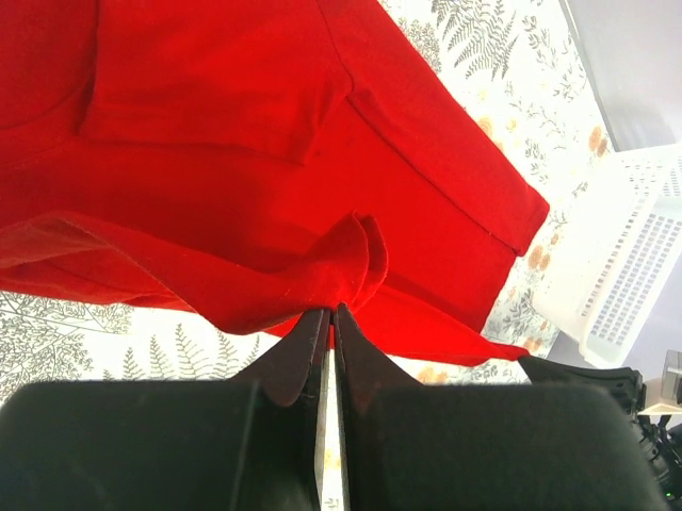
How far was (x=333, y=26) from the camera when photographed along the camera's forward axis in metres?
0.302

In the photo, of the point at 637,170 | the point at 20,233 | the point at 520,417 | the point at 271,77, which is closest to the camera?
the point at 520,417

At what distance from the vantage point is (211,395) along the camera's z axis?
0.033m

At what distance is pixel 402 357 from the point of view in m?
0.503

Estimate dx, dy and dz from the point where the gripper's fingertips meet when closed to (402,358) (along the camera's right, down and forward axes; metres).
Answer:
(0.085, 0.101, 0.355)

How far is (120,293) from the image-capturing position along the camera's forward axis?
0.874ft

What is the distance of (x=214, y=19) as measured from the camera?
0.818 feet

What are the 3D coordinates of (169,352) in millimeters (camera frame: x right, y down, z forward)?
(-123, 71, 314)

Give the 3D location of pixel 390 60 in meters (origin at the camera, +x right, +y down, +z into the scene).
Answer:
(0.048, -0.164, 0.341)

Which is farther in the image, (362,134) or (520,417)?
(362,134)

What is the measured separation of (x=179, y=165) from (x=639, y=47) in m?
0.568

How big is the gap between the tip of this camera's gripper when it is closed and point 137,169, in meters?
0.168

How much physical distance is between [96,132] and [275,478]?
0.237 metres

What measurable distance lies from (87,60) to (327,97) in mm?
160

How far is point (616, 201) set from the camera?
0.616m

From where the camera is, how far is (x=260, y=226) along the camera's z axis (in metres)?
0.315

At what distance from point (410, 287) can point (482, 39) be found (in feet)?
0.862

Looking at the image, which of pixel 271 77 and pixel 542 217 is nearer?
pixel 271 77

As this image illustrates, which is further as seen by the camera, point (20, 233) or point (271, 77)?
point (271, 77)

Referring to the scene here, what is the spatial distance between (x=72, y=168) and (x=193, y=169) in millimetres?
68

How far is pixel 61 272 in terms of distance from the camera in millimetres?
242

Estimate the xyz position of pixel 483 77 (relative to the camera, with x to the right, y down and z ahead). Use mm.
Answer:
(156, -189, 431)

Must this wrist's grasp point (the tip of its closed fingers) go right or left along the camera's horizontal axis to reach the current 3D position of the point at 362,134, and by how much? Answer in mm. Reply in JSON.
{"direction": "right", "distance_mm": 27}

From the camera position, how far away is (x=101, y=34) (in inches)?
8.50

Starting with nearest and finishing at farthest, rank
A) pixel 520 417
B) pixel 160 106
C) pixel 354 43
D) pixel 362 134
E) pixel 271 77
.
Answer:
pixel 520 417 < pixel 160 106 < pixel 271 77 < pixel 354 43 < pixel 362 134

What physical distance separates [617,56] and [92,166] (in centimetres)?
62.9

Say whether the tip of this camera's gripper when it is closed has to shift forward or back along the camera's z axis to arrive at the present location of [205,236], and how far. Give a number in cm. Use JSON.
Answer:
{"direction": "forward", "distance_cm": 14.1}
